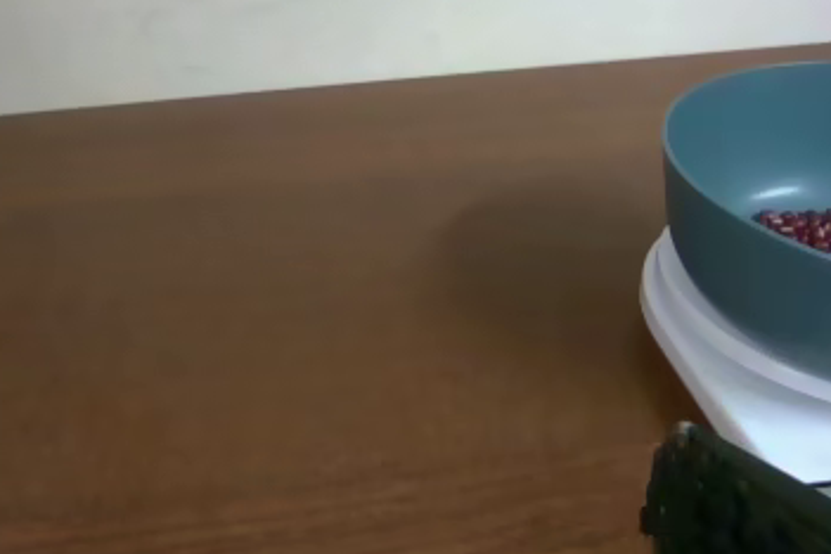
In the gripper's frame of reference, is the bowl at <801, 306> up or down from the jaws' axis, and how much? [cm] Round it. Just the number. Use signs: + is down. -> 7
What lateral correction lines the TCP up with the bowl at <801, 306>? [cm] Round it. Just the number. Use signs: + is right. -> 16
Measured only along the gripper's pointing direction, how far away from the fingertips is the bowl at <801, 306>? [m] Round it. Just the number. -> 0.13
